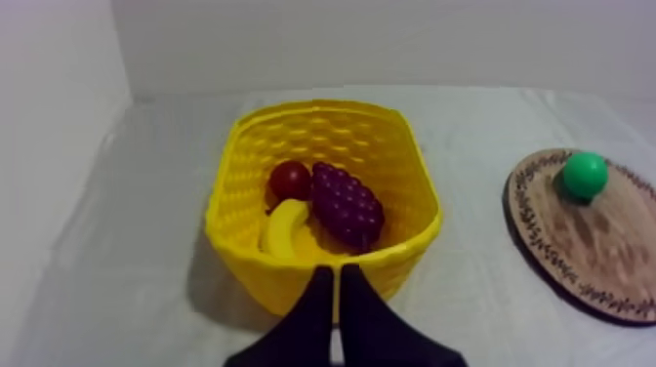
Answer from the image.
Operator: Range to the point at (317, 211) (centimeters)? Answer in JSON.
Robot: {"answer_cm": 41.2}
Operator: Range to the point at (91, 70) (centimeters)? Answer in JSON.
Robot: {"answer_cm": 52.9}
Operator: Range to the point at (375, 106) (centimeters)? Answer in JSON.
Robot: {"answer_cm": 41.7}
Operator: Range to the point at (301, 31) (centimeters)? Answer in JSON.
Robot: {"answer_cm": 65.0}
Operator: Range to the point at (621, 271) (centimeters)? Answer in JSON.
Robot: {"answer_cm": 34.3}
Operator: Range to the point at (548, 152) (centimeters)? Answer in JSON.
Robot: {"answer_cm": 51.4}
